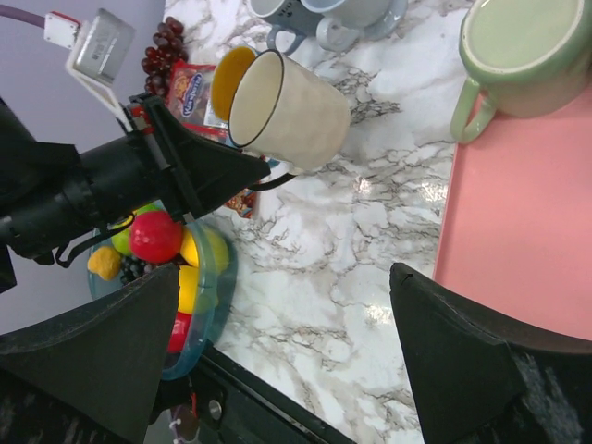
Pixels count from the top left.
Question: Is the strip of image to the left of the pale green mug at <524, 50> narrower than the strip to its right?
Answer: no

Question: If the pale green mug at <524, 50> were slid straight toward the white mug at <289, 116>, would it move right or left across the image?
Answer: left

